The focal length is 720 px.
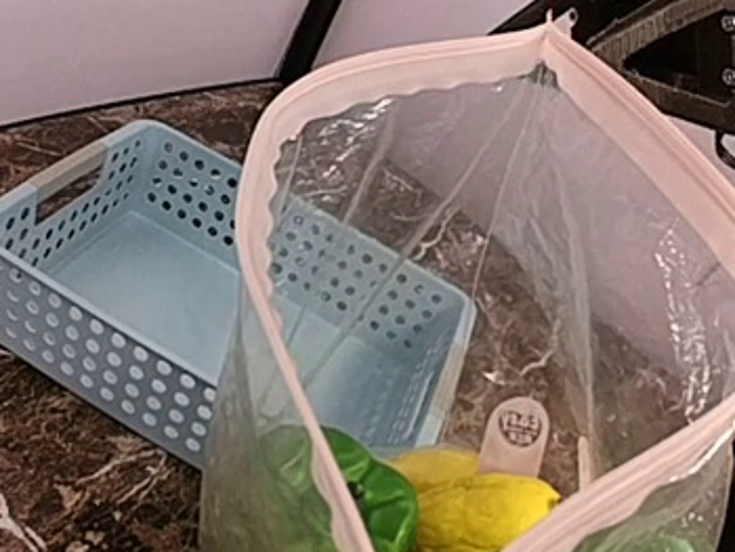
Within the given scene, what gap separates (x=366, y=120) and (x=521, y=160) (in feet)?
0.154

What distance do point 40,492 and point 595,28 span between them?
36.3cm

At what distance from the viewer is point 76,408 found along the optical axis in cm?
40.9

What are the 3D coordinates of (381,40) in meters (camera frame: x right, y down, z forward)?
(0.016, -0.310, 0.918)

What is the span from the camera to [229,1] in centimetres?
79.4

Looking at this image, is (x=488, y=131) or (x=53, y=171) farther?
(x=53, y=171)

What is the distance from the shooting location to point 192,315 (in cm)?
51.3

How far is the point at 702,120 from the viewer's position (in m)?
0.245

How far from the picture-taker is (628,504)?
0.109 metres

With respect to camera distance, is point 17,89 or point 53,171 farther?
point 17,89

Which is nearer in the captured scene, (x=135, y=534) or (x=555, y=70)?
(x=555, y=70)

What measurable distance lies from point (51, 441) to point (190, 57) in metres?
0.552

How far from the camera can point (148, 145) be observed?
21.25 inches

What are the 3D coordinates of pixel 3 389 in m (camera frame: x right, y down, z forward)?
(-0.221, 0.064, 0.394)

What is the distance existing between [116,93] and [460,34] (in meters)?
0.416

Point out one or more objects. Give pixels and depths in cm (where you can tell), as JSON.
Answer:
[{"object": "pinkish zipper", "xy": [355, 540]}, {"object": "food", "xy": [479, 525], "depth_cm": 25.5}]

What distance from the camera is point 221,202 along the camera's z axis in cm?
55.3

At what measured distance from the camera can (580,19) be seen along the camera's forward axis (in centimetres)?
29.0
